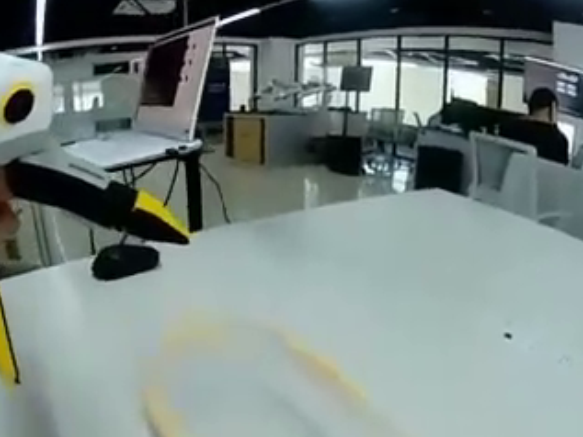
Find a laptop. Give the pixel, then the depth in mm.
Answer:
(153, 107), 803 mm

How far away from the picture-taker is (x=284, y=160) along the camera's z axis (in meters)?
5.367

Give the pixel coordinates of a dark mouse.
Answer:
[122, 261]

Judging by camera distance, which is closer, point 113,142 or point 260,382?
point 260,382

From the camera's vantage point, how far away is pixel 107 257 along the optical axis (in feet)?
1.634

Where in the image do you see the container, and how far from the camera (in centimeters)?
(271, 428), 26.7 centimeters

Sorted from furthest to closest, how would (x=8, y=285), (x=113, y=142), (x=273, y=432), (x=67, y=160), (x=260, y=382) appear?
(x=113, y=142) → (x=8, y=285) → (x=260, y=382) → (x=273, y=432) → (x=67, y=160)

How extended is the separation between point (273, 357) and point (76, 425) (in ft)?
0.635

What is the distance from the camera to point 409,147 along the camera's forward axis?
5.429 metres

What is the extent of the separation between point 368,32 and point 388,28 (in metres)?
0.381

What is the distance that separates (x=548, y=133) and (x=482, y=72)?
13.217 feet

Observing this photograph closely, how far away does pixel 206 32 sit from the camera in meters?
0.649

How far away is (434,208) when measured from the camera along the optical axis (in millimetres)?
893

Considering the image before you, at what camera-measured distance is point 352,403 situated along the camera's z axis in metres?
0.297

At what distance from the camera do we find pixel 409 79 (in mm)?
5682

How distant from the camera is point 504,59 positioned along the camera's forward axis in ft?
15.790

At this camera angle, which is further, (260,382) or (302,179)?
(302,179)

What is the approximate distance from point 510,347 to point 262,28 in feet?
21.352

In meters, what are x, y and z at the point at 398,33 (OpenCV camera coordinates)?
(1.769, -3.032, 5.646)

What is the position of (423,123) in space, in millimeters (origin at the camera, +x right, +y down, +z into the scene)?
(1972, -1435, 5427)
